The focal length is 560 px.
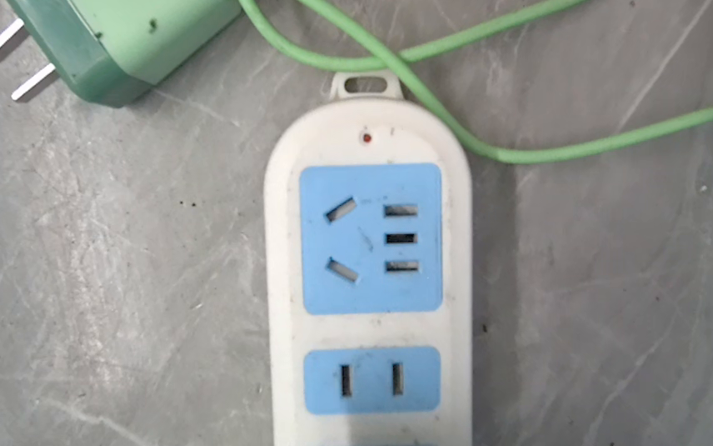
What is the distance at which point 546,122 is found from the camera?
16.1 cm

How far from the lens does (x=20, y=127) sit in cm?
16.2

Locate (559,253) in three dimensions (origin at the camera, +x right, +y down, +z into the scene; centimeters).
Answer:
(6.1, 0.8, 16.6)

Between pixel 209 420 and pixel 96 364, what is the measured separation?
37 millimetres

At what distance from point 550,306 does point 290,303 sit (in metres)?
0.080

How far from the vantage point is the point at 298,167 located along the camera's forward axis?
0.134m

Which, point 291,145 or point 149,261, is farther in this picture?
point 149,261

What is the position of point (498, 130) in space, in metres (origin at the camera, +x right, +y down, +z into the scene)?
(0.041, -0.025, 0.162)

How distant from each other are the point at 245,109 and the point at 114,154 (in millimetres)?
40

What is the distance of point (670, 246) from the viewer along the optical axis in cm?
16.5

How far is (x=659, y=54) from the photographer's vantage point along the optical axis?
0.522ft

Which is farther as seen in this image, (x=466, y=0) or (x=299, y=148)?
(x=466, y=0)

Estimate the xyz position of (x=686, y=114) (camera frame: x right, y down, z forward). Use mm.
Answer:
(93, -29, 156)

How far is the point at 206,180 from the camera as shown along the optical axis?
164 millimetres

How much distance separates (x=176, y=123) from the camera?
162 mm

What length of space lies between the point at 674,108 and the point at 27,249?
192mm

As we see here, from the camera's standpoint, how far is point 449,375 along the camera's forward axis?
140 millimetres

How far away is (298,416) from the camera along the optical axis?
0.141m

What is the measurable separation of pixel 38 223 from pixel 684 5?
194 millimetres

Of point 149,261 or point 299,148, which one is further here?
point 149,261
